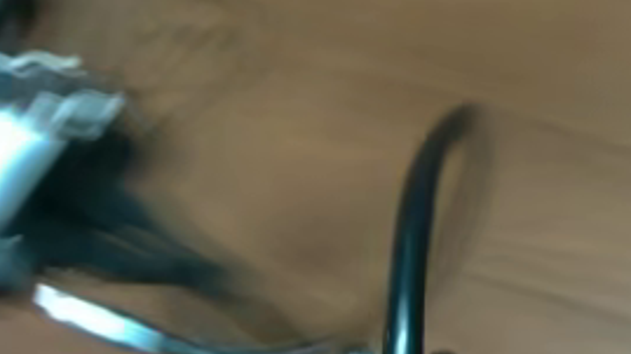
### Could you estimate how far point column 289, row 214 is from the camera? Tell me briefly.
Roughly 28.5 inches.

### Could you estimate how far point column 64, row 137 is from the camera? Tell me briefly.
Roughly 12.7 inches.

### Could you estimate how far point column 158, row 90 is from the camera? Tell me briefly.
Roughly 35.9 inches.

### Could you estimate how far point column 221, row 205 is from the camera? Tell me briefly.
Roughly 30.3 inches.

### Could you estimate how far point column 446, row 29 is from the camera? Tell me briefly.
Roughly 29.4 inches.

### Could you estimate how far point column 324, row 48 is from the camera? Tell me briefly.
Roughly 32.1 inches.

